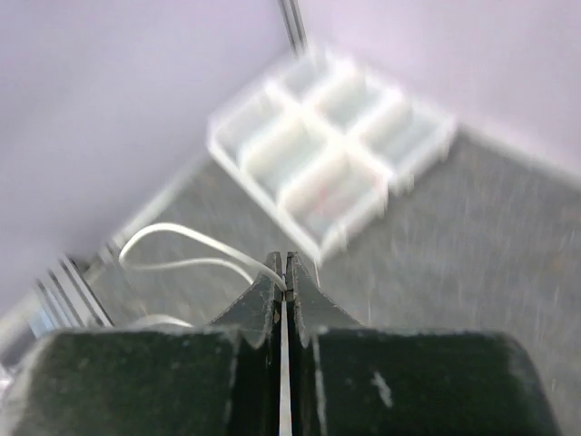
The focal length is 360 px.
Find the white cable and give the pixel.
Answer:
(204,239)

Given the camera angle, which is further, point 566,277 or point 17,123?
point 17,123

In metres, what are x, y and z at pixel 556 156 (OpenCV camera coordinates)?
(0.440, -0.102, 0.577)

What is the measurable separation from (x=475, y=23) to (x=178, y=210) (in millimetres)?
613

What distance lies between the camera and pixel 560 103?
0.512 metres

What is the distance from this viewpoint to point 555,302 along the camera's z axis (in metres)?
0.496

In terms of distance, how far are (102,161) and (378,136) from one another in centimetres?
53.7

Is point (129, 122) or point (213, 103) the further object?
point (213, 103)

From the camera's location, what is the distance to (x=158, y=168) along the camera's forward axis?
2.612 feet

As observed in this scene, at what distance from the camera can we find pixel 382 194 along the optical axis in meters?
0.560

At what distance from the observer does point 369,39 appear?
27.25 inches

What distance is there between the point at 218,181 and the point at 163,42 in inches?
10.91

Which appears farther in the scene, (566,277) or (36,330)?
(36,330)

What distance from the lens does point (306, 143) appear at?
72.6cm

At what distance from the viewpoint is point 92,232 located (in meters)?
0.768

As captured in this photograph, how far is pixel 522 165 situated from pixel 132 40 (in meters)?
0.701

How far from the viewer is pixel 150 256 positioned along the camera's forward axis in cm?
70.5

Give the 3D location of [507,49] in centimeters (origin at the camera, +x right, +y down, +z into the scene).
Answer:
(31.6, -24.5, 50.9)
